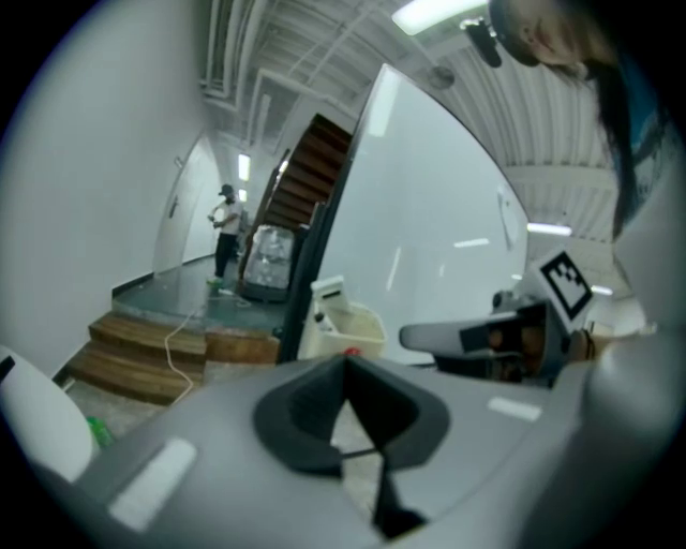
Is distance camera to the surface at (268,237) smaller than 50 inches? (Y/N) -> N
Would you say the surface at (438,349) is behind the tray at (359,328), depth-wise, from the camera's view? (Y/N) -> N
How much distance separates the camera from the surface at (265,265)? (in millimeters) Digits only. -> 2127
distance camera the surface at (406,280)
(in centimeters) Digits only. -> 36.9
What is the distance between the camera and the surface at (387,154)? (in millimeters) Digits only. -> 321
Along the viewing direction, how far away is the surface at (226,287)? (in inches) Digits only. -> 82.0
